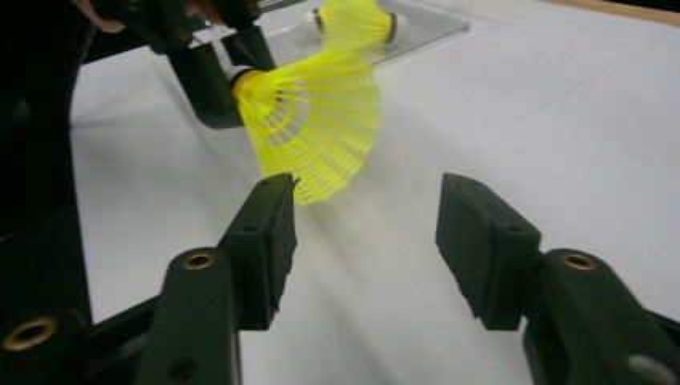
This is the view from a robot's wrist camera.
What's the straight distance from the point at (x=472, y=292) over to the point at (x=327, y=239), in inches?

Around 4.1 inches

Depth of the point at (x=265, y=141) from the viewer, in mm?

Around 164 millimetres

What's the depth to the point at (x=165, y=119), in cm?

Around 28.4 centimetres

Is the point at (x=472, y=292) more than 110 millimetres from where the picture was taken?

Nope

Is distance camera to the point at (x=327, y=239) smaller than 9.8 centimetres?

Nope

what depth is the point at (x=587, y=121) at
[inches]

Around 8.9 inches

